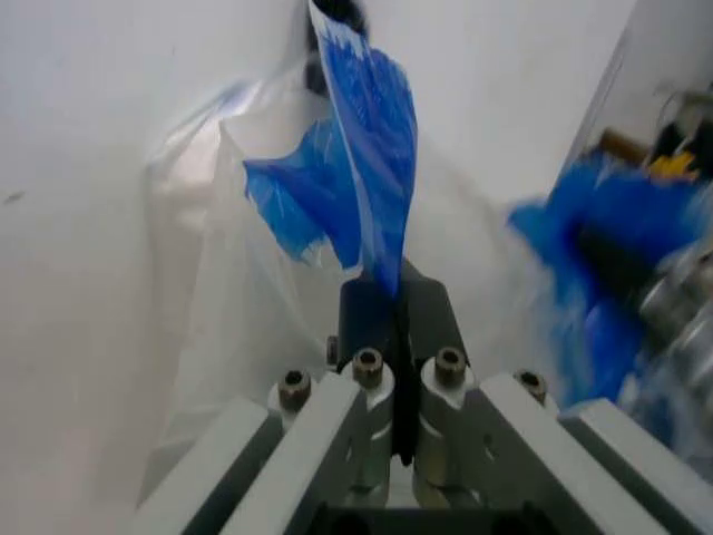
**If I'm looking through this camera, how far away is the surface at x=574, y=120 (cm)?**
Close to 60 cm.

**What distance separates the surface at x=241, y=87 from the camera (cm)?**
I'd say 32 cm.

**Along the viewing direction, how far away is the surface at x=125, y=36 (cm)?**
It's roughly 26 cm from the lens.

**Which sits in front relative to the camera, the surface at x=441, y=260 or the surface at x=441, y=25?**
That's the surface at x=441, y=25.

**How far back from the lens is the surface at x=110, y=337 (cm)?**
Around 36 cm.

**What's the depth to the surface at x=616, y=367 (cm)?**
Estimated at 16 cm.

